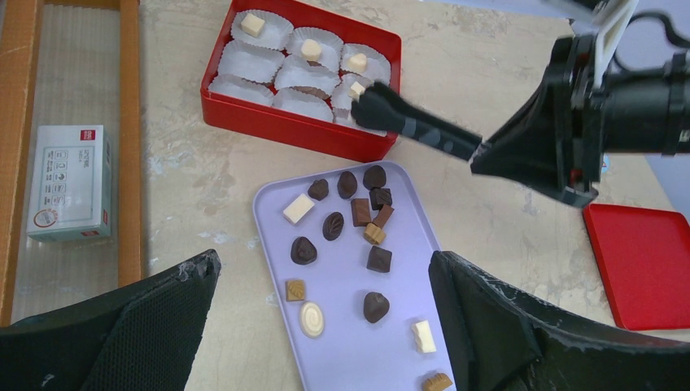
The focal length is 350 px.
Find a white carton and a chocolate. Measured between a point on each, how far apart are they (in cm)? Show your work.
White carton: pixel (70, 216), depth ≈ 31.4 cm
Chocolate: pixel (303, 252), depth ≈ 40.2 cm
Difference across the image ≈ 20.5 cm
Depth difference = 40.2 - 31.4 = 8.8 cm
Distance = √(difference across the image² + depth difference²) = √(20.5² + 8.8²) = 22.3 cm
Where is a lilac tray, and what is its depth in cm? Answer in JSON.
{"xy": [363, 358], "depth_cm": 38.9}
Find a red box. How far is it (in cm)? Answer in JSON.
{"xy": [236, 114], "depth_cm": 42.2}
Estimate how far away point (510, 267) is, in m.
0.500
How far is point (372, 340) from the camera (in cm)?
39.9
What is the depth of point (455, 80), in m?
0.625
